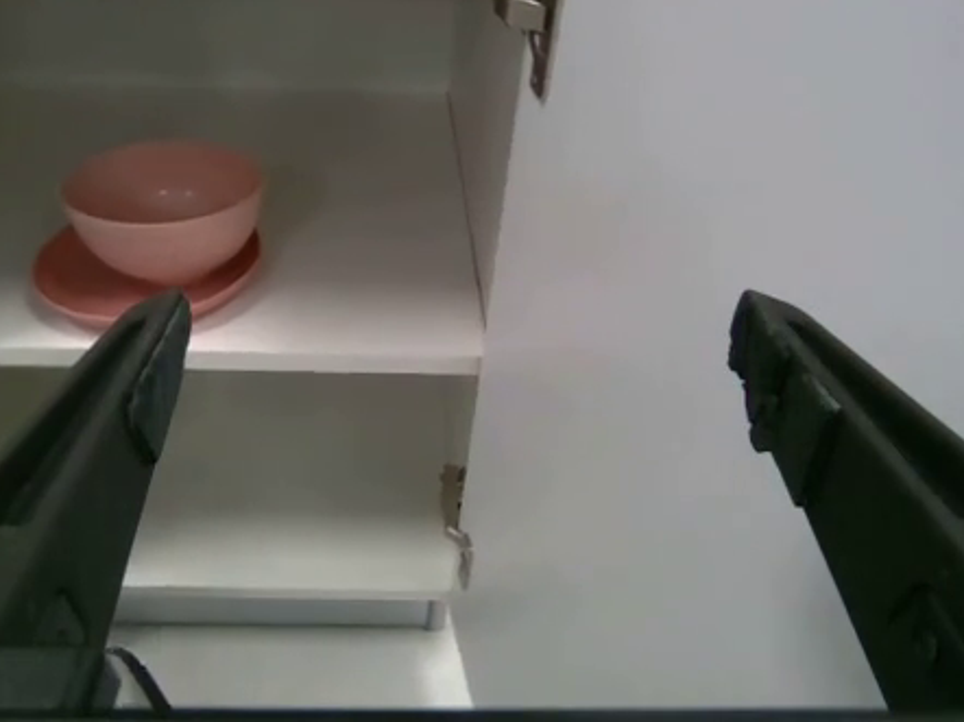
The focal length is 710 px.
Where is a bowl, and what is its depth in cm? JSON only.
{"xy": [164, 197], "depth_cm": 55.7}
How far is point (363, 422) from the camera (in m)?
0.764
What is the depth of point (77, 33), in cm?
74.0
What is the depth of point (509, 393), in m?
0.435
